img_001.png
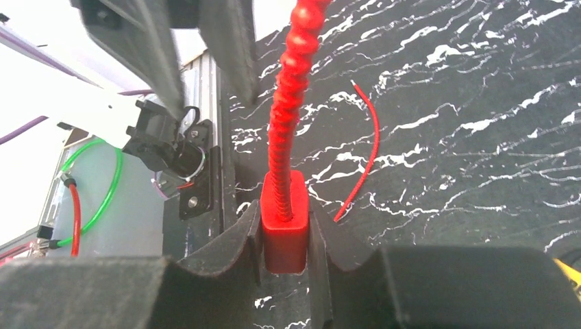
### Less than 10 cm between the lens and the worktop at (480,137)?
no

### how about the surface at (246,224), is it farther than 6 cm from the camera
yes

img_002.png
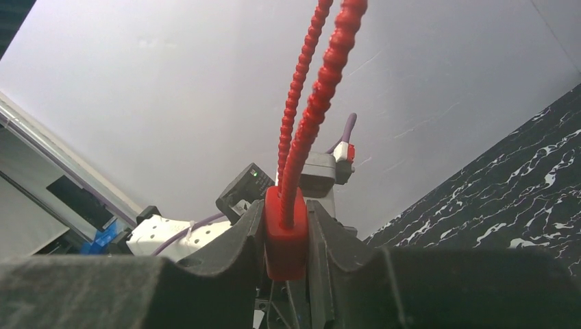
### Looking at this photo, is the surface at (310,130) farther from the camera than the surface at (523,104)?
no

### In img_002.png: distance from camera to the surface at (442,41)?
63.7 cm

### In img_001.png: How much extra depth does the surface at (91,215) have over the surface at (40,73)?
28.9 cm

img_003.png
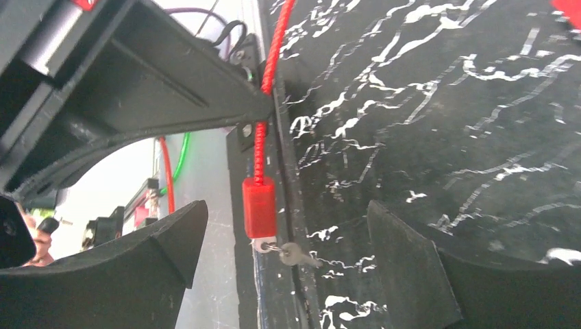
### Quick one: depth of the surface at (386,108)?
27.1 cm

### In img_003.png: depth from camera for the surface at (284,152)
40.3 cm

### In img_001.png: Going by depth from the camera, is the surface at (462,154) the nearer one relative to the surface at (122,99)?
yes

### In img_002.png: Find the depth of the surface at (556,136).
53.6 cm

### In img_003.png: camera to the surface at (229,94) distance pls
15.2 cm

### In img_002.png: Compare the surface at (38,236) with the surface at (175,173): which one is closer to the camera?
the surface at (175,173)

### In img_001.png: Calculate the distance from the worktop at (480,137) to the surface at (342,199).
17.5 cm

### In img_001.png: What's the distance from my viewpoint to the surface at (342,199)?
38.5 cm

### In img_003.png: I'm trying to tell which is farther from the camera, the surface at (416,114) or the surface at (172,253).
the surface at (416,114)

